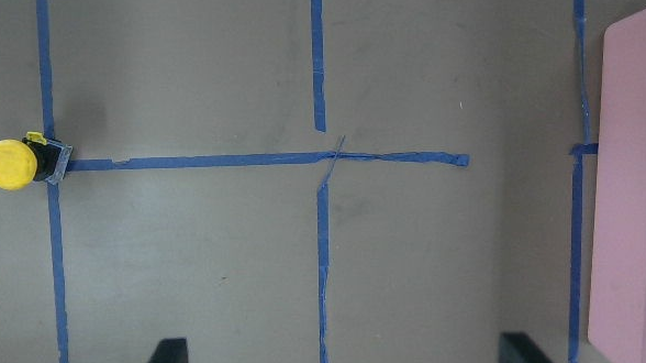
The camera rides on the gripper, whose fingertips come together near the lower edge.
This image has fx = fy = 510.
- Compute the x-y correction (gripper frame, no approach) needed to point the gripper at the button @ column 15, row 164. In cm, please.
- left 22.7 centimetres and up 3.4 centimetres
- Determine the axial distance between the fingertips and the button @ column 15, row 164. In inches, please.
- 8.7 inches
